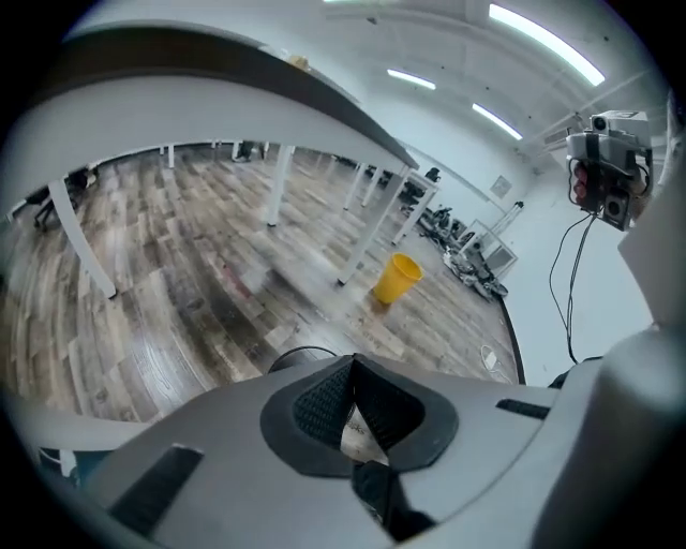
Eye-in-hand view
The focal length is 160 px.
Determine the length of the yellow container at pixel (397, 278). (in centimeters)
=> Roughly 36.2 cm at its longest.
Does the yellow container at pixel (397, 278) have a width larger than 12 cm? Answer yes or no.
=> yes
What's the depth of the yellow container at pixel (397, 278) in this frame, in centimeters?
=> Around 92.6 cm.
